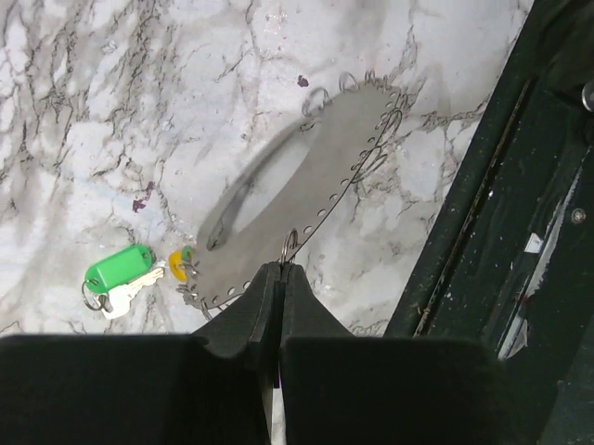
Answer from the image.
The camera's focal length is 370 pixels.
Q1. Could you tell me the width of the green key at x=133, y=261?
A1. ~0.022 m

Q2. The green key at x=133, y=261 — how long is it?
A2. ~0.050 m

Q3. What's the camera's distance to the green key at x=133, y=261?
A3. ~0.258 m

